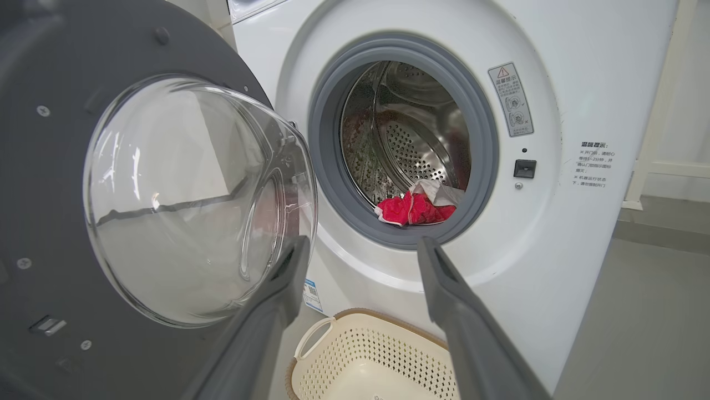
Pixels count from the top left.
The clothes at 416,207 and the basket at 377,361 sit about 0.373 meters from each other.
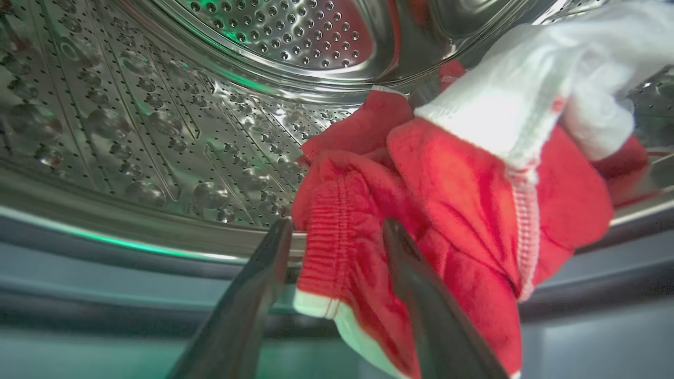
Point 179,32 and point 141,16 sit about 0.037 meters from each other.
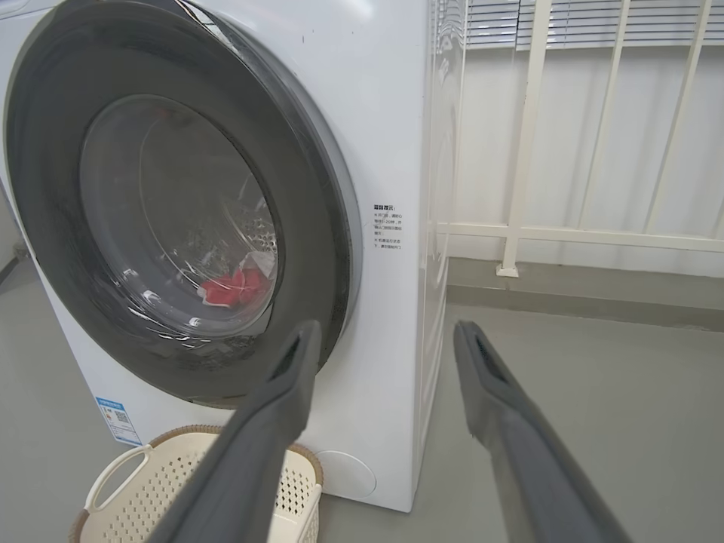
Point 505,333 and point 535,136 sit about 0.677 meters from each other.
